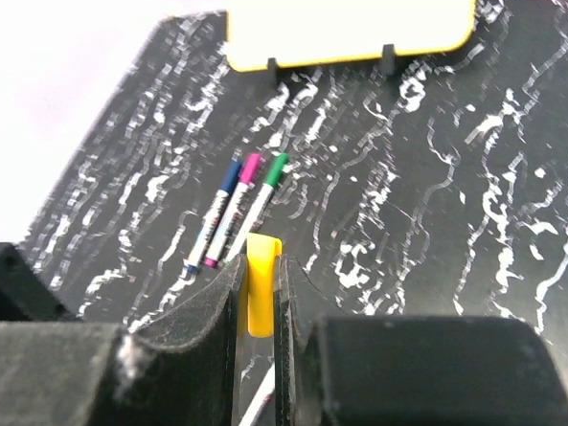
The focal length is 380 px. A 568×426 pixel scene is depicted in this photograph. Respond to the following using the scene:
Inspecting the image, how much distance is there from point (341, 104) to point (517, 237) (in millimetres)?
232

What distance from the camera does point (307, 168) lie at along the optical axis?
0.41 meters

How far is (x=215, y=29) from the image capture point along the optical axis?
0.64 metres

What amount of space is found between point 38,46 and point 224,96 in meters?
0.35

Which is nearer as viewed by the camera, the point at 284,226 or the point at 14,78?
the point at 284,226

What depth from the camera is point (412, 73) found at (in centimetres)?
40.2

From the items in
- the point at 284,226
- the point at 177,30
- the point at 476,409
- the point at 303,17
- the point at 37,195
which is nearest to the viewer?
the point at 476,409

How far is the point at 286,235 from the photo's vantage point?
0.38 metres

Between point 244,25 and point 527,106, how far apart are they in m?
0.34

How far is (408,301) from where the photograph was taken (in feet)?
0.98

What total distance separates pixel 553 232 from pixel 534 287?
45 millimetres

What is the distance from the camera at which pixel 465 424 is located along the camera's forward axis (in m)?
0.03

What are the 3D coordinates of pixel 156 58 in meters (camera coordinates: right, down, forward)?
(-0.235, -0.284, 0.695)

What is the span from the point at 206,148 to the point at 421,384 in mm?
498

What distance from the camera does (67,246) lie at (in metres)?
0.55

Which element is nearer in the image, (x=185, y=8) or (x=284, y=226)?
(x=284, y=226)

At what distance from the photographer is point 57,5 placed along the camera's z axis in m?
0.63

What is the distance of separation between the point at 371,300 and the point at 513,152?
6.76 inches

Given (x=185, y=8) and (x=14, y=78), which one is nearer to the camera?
(x=14, y=78)

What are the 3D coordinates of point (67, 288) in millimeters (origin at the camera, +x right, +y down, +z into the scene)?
(-295, 103, 507)

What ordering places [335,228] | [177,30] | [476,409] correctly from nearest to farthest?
[476,409] < [335,228] < [177,30]

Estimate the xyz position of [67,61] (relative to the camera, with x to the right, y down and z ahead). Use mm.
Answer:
(-381, -266, 660)

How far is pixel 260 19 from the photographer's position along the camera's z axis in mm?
476
